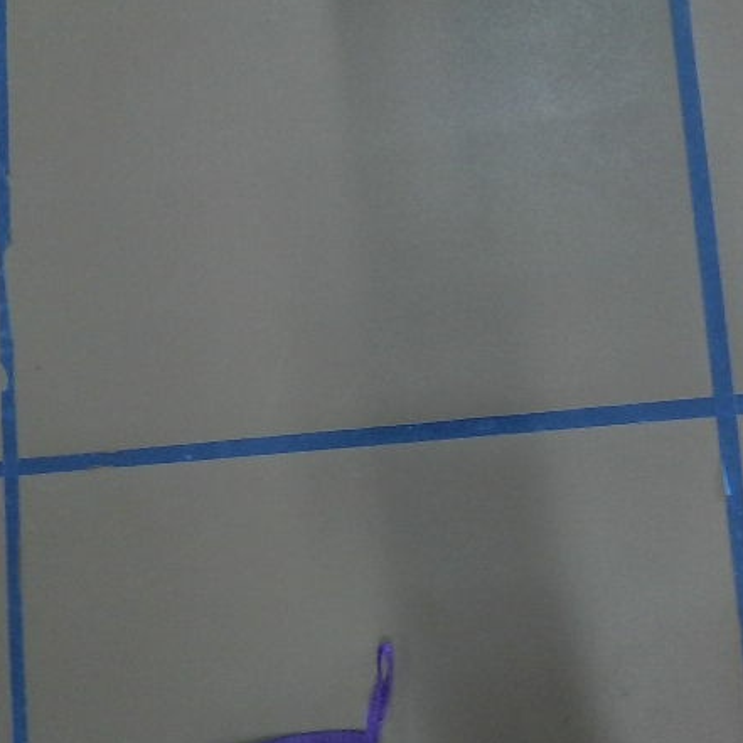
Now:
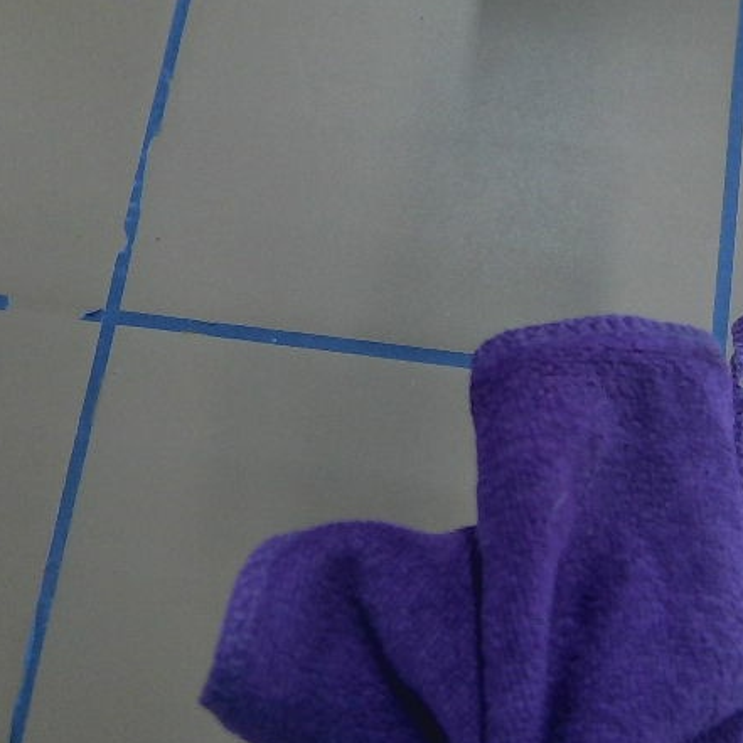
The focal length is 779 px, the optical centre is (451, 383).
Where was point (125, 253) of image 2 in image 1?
[8, 391]
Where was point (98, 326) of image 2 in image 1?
[1, 481]
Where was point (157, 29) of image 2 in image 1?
out of view
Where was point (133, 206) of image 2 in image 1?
[5, 335]
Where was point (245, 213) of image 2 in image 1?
[124, 313]
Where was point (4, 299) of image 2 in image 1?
out of view
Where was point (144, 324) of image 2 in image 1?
[46, 469]
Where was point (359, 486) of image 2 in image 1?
[322, 608]
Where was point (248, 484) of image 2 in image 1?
[199, 630]
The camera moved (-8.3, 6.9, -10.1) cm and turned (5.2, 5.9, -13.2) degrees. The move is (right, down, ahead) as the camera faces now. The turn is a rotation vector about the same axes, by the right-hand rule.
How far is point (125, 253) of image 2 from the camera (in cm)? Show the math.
Same point in image 1: (8, 391)
Lens distortion: small
Without the rotation = (8, 391) rotated by (-5.2, -5.9, 13.2) degrees = (-102, 346)
Parallax in x = -102 - 125 = -227 px
Pixels from centre = -102 - 451 = -553 px
Depth = (focal length * move right - pixels from centre * move ahead) / parallax = (779 * (-8.3) - (-553) * (-10.1)) / (-227) = (-6465.7 - 5585.3) / (-227) = -12051 / (-227) = 53.1 cm
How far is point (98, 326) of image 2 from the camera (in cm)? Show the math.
Same point in image 1: (1, 481)
Lens distortion: small
Without the rotation = (1, 481) rotated by (-5.2, -5.9, 13.2) degrees = (-138, 438)
Parallax in x = -138 - 98 = -236 px
Pixels from centre = -138 - 451 = -589 px
Depth = (focal length * move right - pixels from centre * move ahead) / parallax = (779 * (-8.3) - (-589) * (-10.1)) / (-236) = (-6465.7 - 5948.9) / (-236) = -12414.6 / (-236) = 52.6 cm
